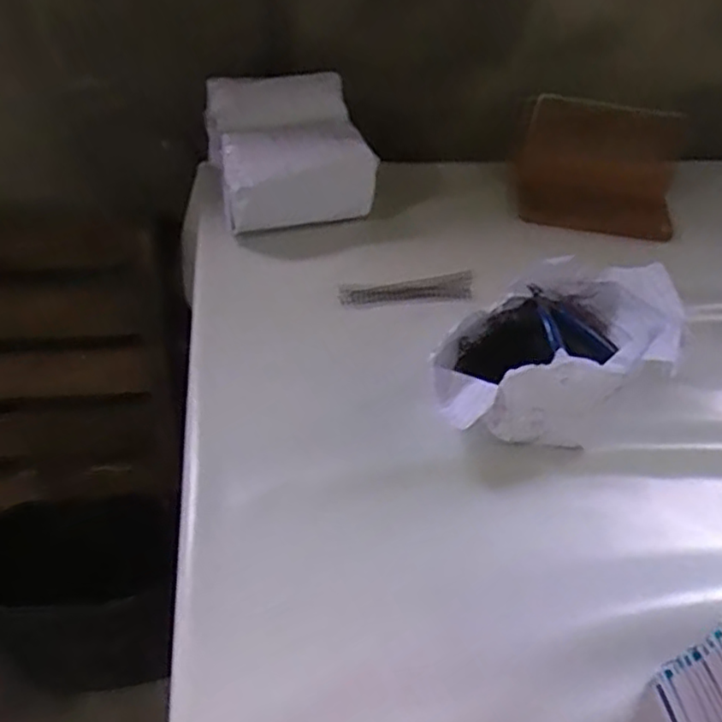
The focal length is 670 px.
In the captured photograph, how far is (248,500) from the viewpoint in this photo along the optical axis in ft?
2.03

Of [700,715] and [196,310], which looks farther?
[196,310]

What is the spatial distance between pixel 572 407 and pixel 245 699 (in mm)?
376

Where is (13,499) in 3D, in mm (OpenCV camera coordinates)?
(-639, 254, 1234)

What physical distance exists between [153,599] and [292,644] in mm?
543

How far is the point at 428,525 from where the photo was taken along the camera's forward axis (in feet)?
1.98

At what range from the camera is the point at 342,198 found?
0.82m

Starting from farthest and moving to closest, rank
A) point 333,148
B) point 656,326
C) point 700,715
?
1. point 333,148
2. point 656,326
3. point 700,715

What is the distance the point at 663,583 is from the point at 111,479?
0.99 m

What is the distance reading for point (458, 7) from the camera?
3.093 ft

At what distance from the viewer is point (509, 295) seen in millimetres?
682

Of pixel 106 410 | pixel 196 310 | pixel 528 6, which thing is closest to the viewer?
pixel 196 310

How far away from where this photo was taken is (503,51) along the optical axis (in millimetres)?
974

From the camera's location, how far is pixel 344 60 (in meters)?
0.92

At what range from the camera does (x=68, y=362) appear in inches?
44.81

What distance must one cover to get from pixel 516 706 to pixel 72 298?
906mm

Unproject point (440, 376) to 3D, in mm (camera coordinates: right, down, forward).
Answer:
(78, 16, 665)

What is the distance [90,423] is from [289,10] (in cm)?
75.9

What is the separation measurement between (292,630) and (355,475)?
6.29 inches

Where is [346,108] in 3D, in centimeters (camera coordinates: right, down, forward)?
(-2.0, -33.6, 89.3)

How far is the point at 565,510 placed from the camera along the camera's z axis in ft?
2.02

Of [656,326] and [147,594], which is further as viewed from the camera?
[147,594]
